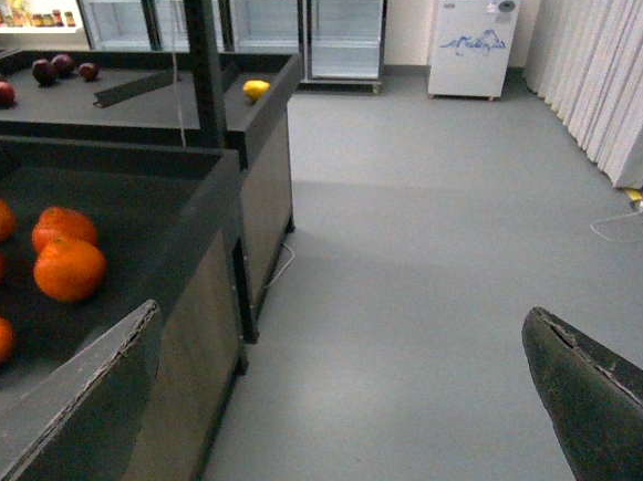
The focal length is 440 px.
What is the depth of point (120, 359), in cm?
8.0
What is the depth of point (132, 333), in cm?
8.5
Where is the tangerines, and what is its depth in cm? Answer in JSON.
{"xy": [68, 265], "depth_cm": 65.3}
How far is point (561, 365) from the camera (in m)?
0.086
